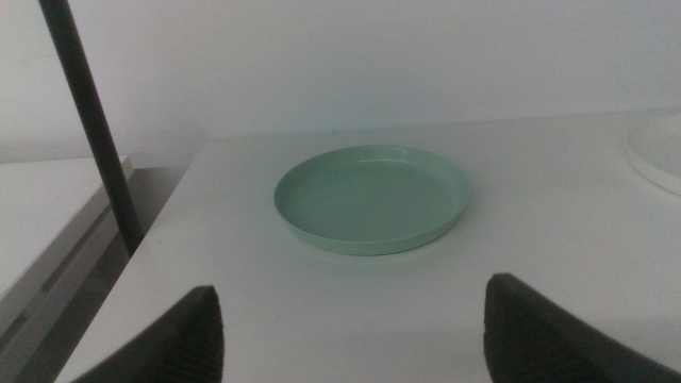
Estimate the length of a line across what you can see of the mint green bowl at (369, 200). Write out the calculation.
Actual size ≈ 18.4 cm
Opposite edges: (275, 200), (467, 200)
Size in pixels = 467 − 275 = 192 px
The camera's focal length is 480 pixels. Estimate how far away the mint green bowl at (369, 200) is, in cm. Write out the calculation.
Depth = focal length × actual size / size in pixels = 480 × 18.4 / 192 = 46.0 cm
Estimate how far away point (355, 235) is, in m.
0.430
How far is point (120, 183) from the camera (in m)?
0.432
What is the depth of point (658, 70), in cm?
60.3
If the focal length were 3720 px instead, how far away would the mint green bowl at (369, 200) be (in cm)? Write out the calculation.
Depth = focal length × actual size / size in pixels = 3720 × 18.4 / 192 = 356.5 cm
